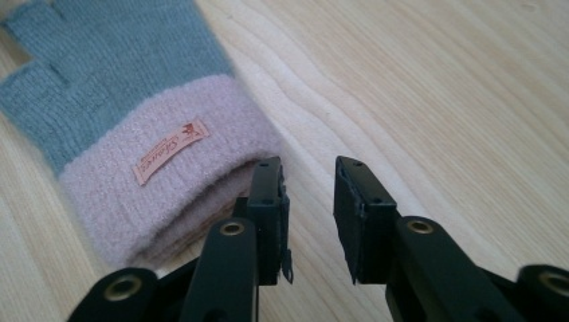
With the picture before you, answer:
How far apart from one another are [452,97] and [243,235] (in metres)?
0.168

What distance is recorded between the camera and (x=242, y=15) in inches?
7.40

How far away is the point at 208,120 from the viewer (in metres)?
0.115

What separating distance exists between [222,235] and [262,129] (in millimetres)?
54

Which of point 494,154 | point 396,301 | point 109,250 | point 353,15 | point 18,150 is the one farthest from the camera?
point 353,15

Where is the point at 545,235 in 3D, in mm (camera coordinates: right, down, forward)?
(136, 39, 151)

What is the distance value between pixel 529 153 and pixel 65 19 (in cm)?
27.7

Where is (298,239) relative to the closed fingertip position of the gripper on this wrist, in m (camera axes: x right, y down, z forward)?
(-0.002, 0.031, 0.028)

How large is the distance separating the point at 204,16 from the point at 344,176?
0.151 m

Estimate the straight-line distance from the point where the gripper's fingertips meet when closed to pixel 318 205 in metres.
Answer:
0.039

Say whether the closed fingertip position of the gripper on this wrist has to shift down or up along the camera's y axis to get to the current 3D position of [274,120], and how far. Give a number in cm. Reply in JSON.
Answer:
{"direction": "up", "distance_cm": 2.9}

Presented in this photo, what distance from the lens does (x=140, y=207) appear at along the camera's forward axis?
102mm

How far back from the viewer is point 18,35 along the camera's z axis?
0.517 ft

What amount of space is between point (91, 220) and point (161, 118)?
45mm

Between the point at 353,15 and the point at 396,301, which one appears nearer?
the point at 396,301

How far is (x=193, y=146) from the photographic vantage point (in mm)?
108

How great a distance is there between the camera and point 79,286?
4.92 inches

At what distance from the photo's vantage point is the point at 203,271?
0.180 feet

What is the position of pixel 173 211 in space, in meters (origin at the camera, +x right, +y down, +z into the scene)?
(-0.038, 0.018, 0.101)

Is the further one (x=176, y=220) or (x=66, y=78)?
(x=66, y=78)

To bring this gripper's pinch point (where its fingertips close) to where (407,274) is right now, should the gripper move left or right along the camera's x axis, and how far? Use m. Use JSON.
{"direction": "right", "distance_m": 0.017}

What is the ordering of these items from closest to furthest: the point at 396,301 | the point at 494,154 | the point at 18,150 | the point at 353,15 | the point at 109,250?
the point at 396,301 → the point at 109,250 → the point at 18,150 → the point at 494,154 → the point at 353,15

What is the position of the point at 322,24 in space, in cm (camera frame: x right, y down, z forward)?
(2.5, -8.9, 19.0)

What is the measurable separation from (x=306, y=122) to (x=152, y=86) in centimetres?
8.5

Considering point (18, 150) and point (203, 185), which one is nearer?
point (203, 185)

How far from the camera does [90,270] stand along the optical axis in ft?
0.419

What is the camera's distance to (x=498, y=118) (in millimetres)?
175
